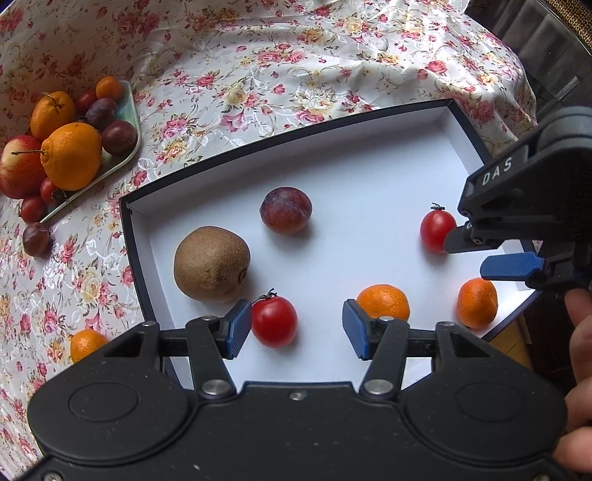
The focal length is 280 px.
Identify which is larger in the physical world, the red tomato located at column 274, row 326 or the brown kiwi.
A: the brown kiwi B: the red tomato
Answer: A
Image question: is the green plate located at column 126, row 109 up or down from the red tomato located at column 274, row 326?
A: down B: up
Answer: B
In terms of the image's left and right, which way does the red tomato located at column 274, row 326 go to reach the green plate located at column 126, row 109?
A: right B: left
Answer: B
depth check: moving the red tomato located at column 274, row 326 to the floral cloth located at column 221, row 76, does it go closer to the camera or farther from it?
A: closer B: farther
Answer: B
